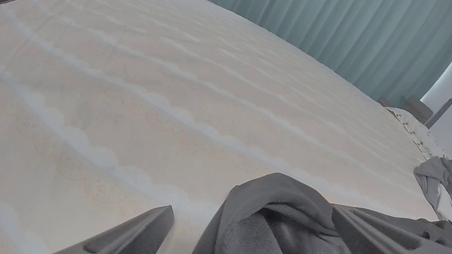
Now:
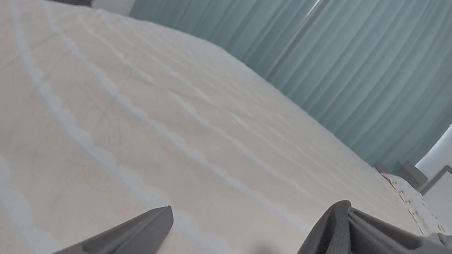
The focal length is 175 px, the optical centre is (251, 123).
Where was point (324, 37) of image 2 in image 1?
out of view
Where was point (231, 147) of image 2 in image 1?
[220, 71]
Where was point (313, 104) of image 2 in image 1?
[311, 43]
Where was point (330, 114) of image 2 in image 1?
[329, 51]
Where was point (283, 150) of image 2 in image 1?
[273, 75]
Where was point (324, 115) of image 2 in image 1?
[322, 52]
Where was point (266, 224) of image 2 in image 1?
[252, 121]
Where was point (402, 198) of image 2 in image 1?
[407, 129]
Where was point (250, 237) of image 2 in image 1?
[238, 128]
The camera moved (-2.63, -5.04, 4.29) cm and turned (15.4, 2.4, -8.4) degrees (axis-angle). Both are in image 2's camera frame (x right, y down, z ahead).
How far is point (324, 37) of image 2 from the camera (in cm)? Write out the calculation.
Same point in image 1: out of view, so can't triangulate
Depth ≈ 120.6 cm
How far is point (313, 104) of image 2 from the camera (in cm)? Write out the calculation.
Same point in image 1: (311, 43)
Lens distortion: too large to triangulate
Depth ≈ 136.7 cm
